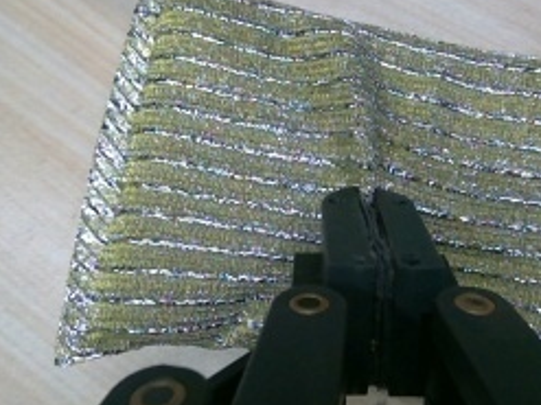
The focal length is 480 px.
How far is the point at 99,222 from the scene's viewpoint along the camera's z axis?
115mm

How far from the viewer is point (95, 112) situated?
142mm

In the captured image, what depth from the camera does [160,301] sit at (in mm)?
109

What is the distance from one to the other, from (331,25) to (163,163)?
0.056 meters

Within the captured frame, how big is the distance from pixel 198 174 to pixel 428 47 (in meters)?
0.066

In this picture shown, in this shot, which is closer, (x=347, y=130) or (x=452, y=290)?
(x=452, y=290)

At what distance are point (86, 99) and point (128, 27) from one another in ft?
0.079

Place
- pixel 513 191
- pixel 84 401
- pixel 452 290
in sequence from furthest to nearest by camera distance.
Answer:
pixel 84 401 → pixel 513 191 → pixel 452 290

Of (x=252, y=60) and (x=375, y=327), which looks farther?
(x=252, y=60)

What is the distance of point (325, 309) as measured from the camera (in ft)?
0.230

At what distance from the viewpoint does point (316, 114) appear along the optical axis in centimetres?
11.8

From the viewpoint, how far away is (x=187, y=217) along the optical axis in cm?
11.3

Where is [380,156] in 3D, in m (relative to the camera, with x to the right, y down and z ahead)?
(0.027, -0.011, 0.114)

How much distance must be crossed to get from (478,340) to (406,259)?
1.9cm

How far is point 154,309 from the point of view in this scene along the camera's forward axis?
0.109m

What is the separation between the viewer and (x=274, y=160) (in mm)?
117

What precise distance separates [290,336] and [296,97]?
0.235 feet

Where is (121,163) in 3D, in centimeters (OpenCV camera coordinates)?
(-3.5, -0.9, 11.8)

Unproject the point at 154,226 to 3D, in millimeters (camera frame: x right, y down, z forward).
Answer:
(-26, 6, 113)

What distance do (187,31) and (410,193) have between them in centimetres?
7.0

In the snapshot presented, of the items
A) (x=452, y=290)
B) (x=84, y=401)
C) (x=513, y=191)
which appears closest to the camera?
(x=452, y=290)

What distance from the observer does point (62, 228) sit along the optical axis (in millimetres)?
139
